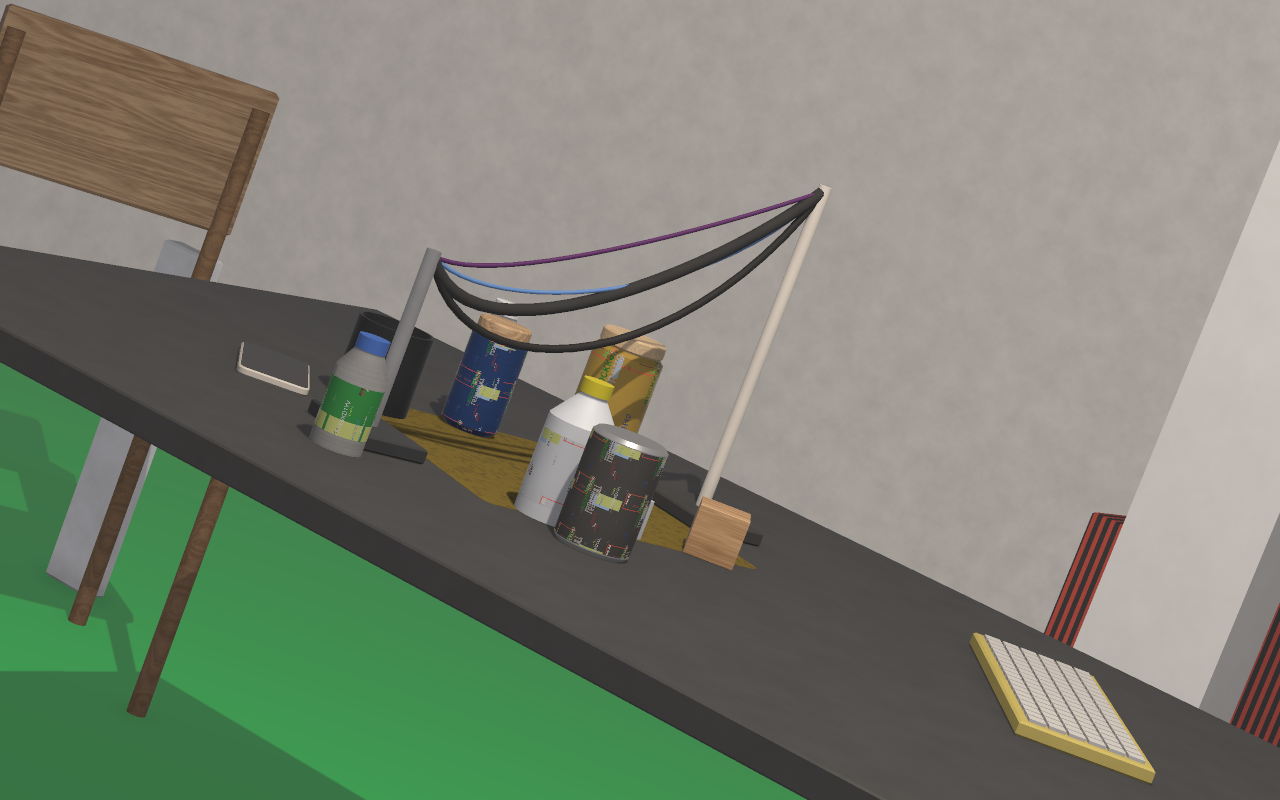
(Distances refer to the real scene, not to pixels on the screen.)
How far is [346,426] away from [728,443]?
0.502m

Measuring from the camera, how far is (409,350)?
3133mm

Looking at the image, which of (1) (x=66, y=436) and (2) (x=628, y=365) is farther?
(1) (x=66, y=436)

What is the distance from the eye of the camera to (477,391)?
3216 mm

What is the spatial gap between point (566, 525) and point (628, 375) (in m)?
0.395

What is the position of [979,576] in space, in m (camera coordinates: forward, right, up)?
(6.570, 0.712, -0.370)

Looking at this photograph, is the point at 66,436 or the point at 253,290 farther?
the point at 66,436

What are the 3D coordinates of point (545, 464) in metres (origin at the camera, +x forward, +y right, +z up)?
(2.905, -0.088, -0.060)

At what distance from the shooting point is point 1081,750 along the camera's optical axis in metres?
2.766

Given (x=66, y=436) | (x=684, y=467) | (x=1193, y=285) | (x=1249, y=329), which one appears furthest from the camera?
(x=1193, y=285)

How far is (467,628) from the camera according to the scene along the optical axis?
5610 millimetres

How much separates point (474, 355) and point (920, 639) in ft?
1.806

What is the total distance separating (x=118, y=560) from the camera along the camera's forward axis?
5.158 meters

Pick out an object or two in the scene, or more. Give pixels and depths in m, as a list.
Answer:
- bottle (353, 397): 2.858 m
- phone (273, 368): 3.122 m

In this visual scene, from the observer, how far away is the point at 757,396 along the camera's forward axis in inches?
265.10

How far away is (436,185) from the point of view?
6.985m

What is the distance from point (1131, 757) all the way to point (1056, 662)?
33.5 cm

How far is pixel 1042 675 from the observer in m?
3.002
